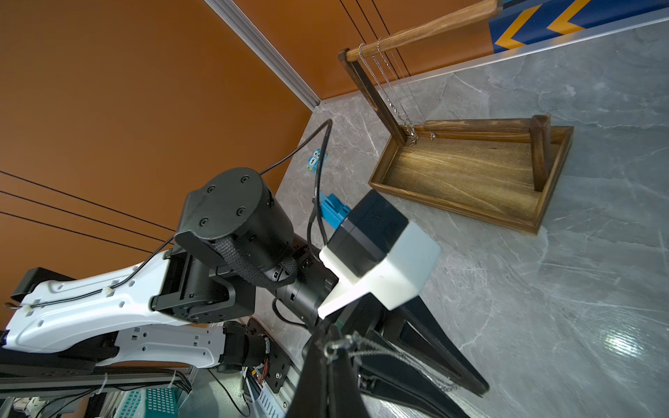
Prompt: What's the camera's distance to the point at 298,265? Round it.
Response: approx. 8 inches

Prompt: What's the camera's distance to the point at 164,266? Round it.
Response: approx. 9 inches

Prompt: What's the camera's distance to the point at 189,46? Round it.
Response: approx. 27 inches

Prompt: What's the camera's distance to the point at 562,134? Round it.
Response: approx. 13 inches

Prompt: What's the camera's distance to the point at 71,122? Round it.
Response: approx. 21 inches

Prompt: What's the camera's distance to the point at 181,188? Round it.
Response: approx. 28 inches

